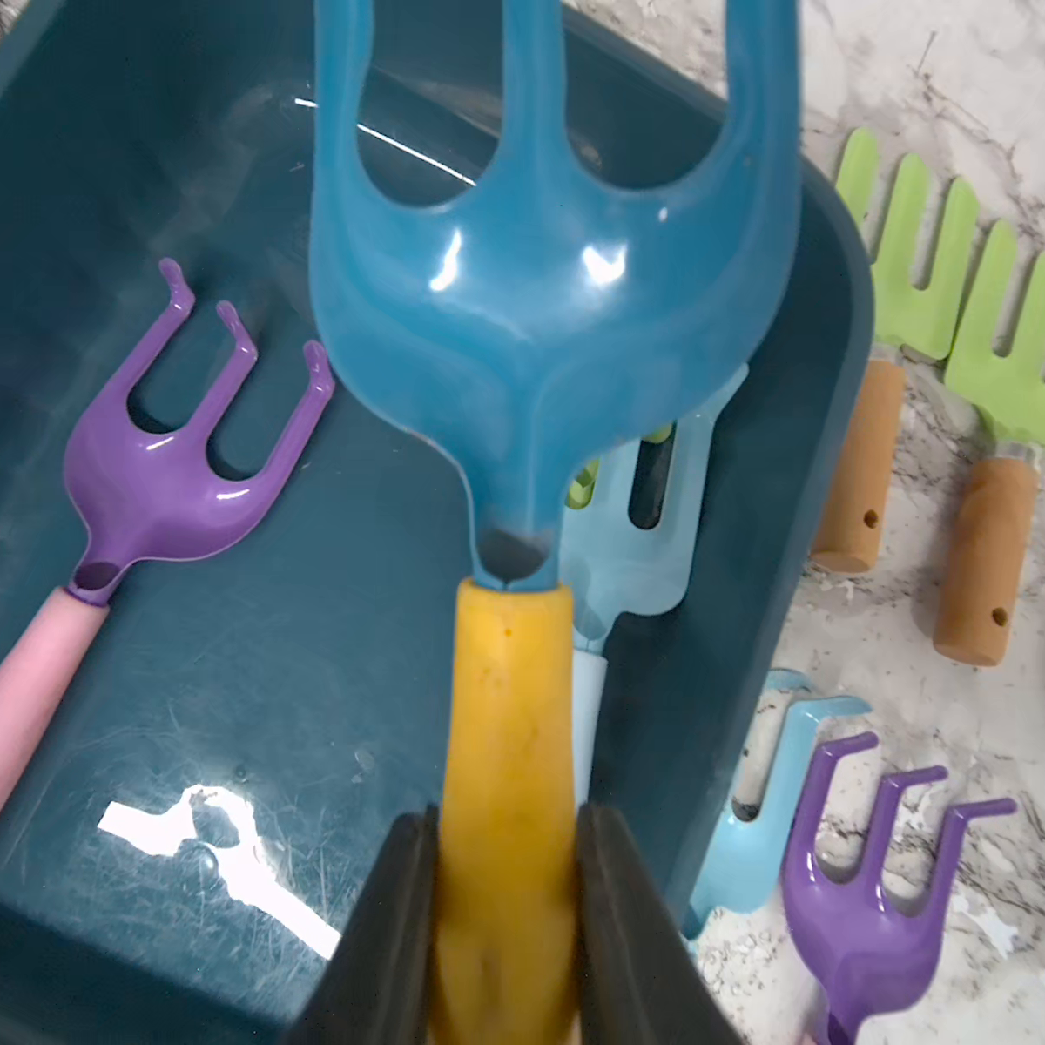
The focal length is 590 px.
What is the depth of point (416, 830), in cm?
8.6
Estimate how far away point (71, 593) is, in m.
0.19
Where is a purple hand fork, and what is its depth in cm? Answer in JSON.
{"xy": [147, 491], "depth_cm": 19.8}
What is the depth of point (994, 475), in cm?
24.2
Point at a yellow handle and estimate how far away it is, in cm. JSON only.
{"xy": [507, 886], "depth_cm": 7.4}
